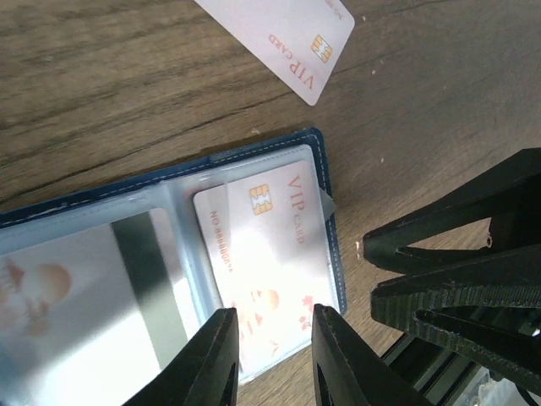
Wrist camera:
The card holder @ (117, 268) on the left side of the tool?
yep
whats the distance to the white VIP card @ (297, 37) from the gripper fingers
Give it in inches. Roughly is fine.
roughly 5 inches
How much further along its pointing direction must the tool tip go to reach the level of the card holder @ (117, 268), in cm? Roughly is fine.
roughly 2 centimetres
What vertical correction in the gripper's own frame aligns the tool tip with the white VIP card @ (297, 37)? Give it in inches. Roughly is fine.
3 inches up
